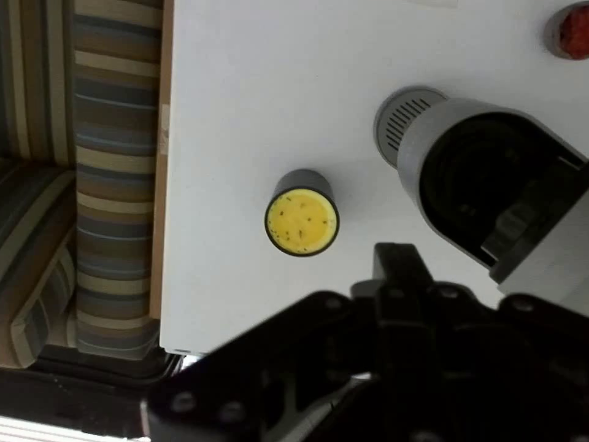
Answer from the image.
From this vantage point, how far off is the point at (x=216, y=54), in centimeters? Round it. 58
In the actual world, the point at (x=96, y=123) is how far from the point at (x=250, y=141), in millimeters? 238
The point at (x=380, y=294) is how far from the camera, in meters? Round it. 0.13
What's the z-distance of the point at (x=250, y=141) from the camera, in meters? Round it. 0.62
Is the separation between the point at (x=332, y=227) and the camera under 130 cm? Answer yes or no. yes
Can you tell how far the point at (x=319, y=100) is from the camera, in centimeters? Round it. 59
